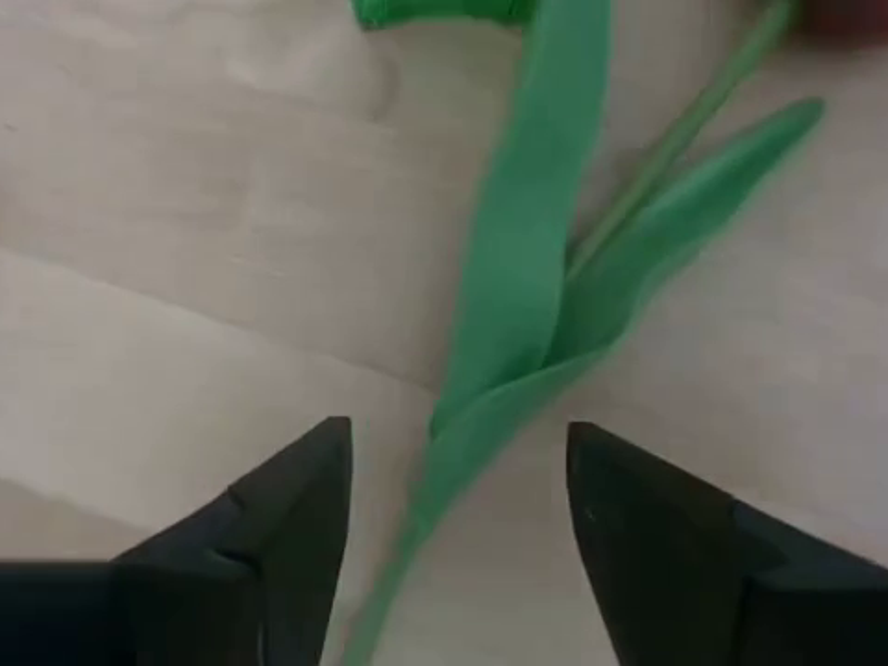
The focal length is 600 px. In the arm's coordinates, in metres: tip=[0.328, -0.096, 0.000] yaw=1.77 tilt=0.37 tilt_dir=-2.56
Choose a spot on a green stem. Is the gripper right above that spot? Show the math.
Green stem: at (739, 73)
Going straight down, the gripper lands at: (462, 435)
Offset right in the image ≈ 0.049 m
Offset up in the image ≈ 0.067 m
Image right, in the arm's axes = (cos(yaw), sin(yaw)) = (cos(1.77), sin(1.77)) = (-0.198, 0.980)
Image up, in the arm's axes = (-sin(yaw), cos(yaw)) = (-0.980, -0.198)
Move = offset right * image right + offset up * image up = 0.049 * (-0.198, 0.980) + 0.067 * (-0.980, -0.198) = (-0.075, 0.035) m
Goal = tip + move = (0.328, -0.096) + (-0.075, 0.035) = (0.253, -0.061) m
Length of the move = sqrt((-0.075)^2 + 0.035^2) = 0.083 m
Lined up (within 0.02 m)? 0.083 >= 0.02, so no
